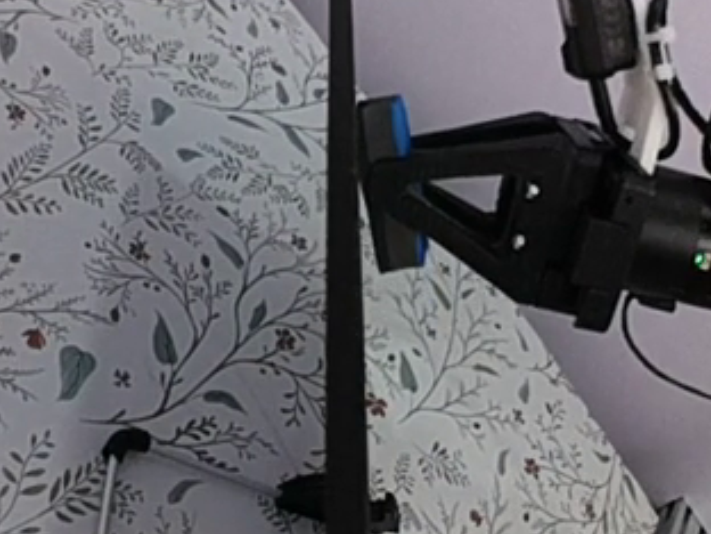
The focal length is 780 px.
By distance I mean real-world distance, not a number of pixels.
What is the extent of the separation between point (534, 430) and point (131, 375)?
1.167 ft

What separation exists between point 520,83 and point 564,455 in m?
0.35

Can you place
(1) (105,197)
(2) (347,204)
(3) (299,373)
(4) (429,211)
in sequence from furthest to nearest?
(3) (299,373)
(1) (105,197)
(4) (429,211)
(2) (347,204)

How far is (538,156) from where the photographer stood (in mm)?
284

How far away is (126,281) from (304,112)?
0.28m

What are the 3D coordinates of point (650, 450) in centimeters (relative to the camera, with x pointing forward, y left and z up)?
(73.7, -30.0, -18.5)

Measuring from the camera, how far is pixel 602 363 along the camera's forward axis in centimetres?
74.3

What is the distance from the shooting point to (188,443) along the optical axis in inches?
15.04

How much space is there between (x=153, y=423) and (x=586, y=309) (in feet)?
0.71

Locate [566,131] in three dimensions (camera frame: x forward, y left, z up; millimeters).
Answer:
(305, -85, 55)

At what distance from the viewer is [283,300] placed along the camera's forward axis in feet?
1.63

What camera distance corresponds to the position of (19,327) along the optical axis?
1.154 ft

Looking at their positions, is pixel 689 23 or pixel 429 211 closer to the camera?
pixel 429 211

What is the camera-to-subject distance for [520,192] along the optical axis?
0.29 metres

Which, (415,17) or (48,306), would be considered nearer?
(48,306)

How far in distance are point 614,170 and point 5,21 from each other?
15.65 inches

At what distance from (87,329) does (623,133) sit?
0.893ft

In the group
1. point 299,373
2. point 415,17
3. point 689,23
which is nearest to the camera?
point 299,373

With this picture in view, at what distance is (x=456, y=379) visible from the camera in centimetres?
57.9

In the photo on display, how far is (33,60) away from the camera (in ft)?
1.51

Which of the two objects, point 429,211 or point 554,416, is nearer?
point 429,211

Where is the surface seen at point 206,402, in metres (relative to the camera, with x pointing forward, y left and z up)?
(0.406, 0.080, -0.072)

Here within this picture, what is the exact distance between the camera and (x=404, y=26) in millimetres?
767
